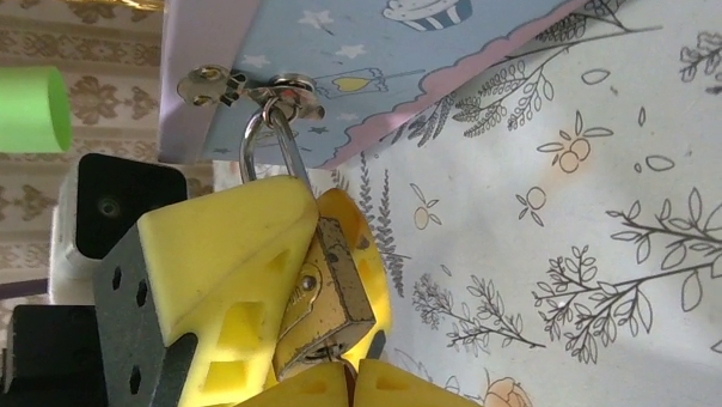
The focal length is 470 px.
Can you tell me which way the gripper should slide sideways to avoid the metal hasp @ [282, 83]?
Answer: Right
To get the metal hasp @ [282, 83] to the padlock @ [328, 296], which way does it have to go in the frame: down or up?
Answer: Down
